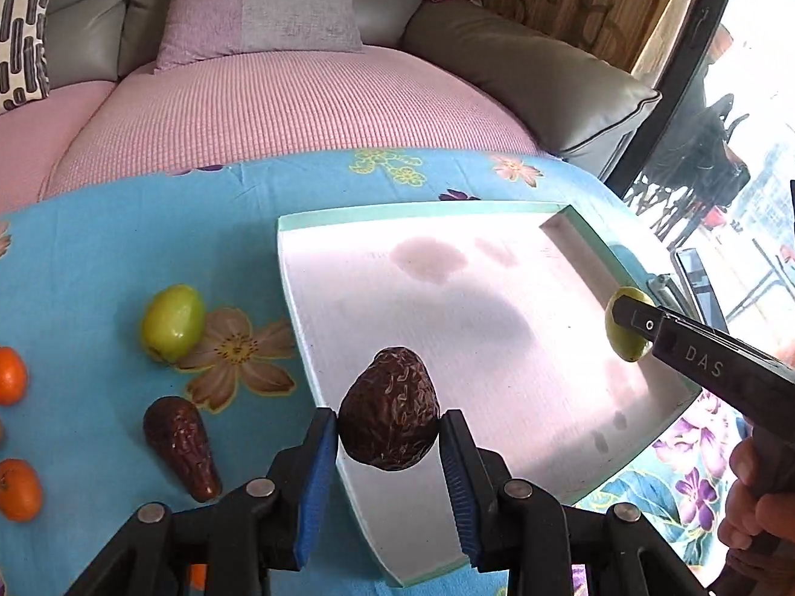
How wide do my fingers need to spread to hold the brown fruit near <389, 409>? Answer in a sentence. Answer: The estimated width of the brown fruit near <389, 409> is 3.4 centimetres.
